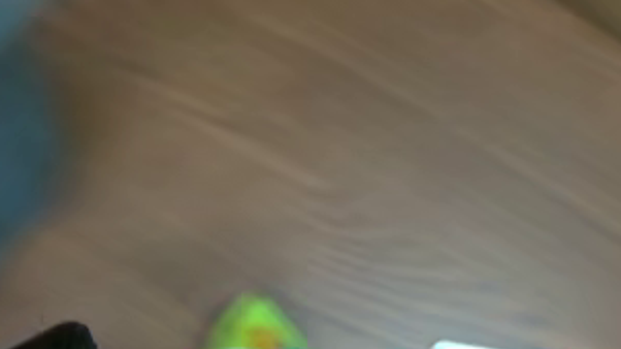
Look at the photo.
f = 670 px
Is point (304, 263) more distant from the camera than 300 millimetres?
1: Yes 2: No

1

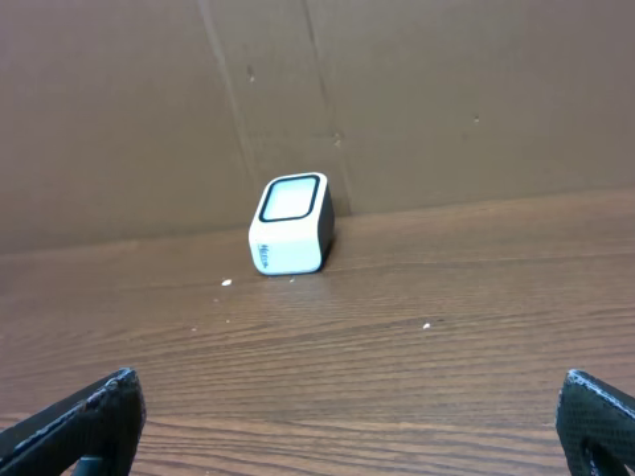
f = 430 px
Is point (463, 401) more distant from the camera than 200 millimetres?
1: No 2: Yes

2

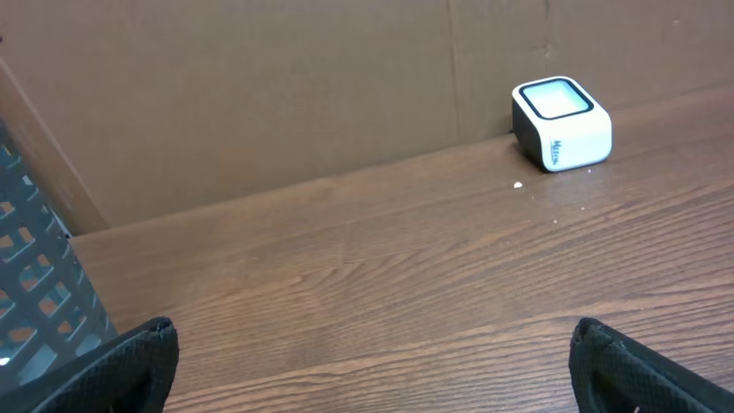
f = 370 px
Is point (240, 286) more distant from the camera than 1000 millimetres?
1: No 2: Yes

1

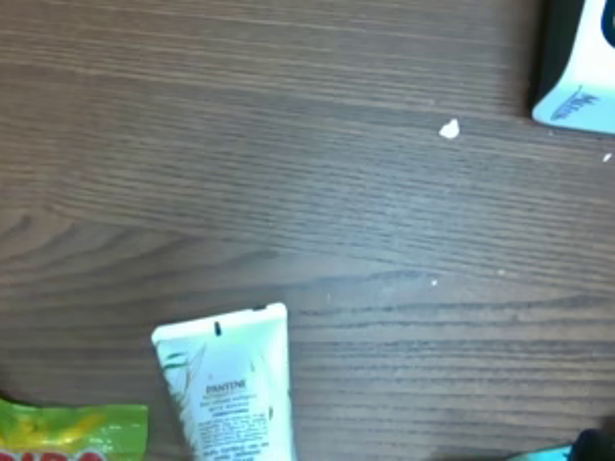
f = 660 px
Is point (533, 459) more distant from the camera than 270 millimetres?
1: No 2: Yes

2

